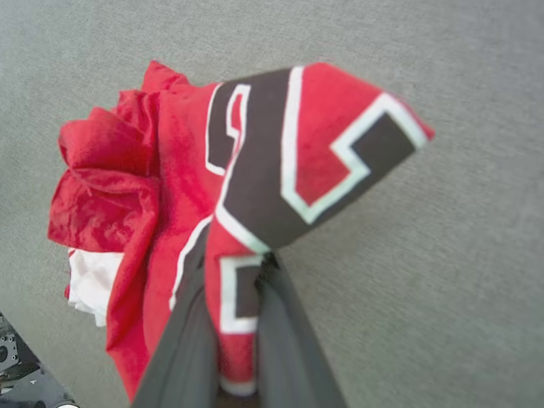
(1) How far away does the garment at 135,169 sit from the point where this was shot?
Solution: about 162 millimeters
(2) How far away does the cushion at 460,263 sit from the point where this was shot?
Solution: about 174 millimeters
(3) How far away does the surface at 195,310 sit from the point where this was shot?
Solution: about 66 millimeters
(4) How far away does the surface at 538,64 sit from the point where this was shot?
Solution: about 203 millimeters
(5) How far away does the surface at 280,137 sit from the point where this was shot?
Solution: about 61 millimeters
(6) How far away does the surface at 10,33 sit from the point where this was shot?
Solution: about 321 millimeters
